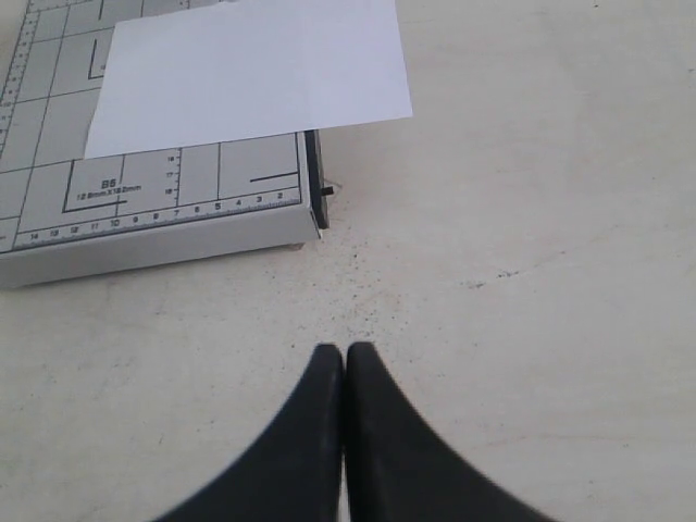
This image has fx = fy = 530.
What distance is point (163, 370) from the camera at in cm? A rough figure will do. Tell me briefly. Somewhere near 25 cm.
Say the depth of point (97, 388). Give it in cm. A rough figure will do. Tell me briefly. Close to 25 cm.
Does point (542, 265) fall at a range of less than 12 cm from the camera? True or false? false
